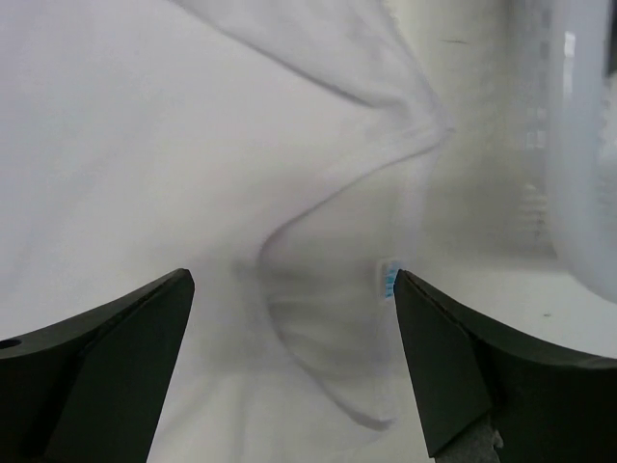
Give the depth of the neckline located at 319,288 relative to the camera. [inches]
Maybe 8.7 inches.

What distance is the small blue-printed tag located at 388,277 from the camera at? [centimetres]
22.0 centimetres.

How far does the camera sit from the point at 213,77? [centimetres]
About 19.8 centimetres from the camera.

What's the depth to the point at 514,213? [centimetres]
Approximately 21.1 centimetres.

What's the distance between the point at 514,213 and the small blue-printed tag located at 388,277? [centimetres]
About 7.9 centimetres.

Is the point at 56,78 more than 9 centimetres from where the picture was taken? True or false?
true

